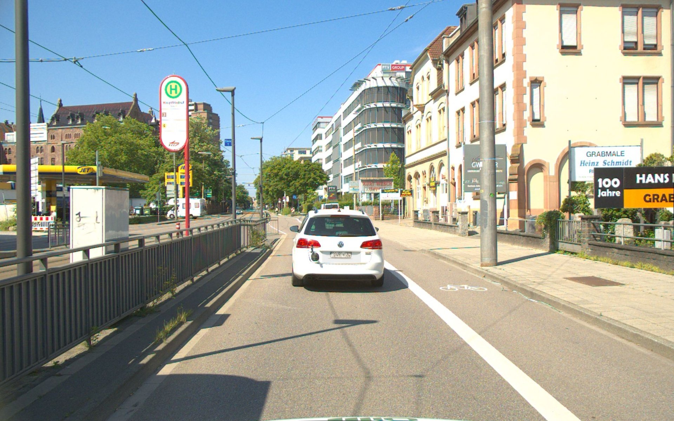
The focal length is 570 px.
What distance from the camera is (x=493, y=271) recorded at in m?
12.3

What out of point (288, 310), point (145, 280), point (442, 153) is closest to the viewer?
point (145, 280)

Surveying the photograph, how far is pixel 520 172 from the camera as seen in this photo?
88.6 feet

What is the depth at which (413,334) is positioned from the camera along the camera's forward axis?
6727 millimetres

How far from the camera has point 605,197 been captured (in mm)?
15111

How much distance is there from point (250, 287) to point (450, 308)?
153 inches

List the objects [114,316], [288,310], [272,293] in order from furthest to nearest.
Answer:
1. [272,293]
2. [288,310]
3. [114,316]

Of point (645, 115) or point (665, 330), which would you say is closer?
point (665, 330)

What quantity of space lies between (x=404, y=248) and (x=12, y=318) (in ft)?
55.6

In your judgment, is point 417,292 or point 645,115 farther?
point 645,115

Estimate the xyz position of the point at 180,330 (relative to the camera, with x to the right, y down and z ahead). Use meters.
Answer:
(-1.81, 1.31, 6.33)

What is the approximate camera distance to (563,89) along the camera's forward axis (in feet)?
92.3

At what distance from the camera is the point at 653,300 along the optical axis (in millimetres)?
8174

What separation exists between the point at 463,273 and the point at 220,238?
561 cm

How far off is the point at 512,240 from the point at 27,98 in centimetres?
1748

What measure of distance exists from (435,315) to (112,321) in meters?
4.21

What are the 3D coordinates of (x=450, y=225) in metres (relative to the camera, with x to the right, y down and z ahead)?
(5.37, 0.86, 28.22)

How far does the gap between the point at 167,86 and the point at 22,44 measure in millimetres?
6290

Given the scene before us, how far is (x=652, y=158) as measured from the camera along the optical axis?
17.4 meters

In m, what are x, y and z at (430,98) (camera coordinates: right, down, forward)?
(6.89, -8.11, 44.22)

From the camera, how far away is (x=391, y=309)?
8347 mm

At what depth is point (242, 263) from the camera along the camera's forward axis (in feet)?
44.4

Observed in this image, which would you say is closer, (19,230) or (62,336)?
(19,230)
